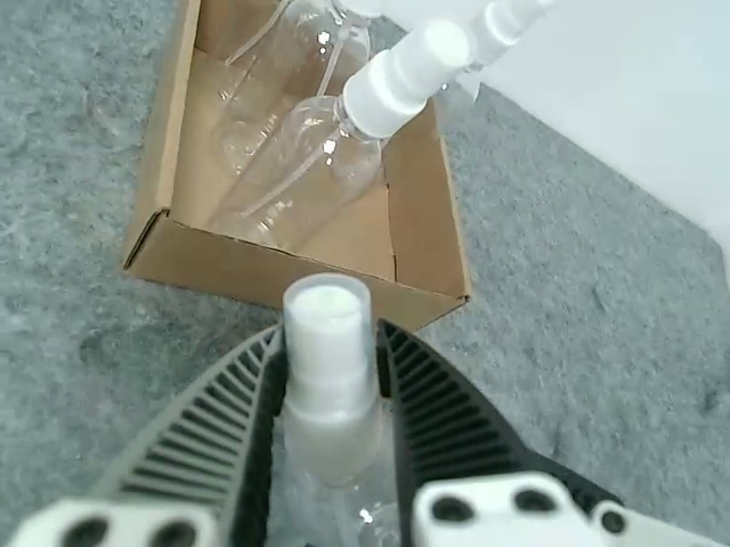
The distance from the camera to the point at (x=41, y=390) is 20.9 centimeters.
Along the camera's viewing axis, the point at (x=609, y=302) is 50.4 centimeters out.
Out of the point at (x=422, y=155) and the point at (x=153, y=442), closest to the camera is the point at (x=153, y=442).
In the depth comparison of the point at (x=655, y=466) and the point at (x=583, y=155), the closer one is the point at (x=655, y=466).
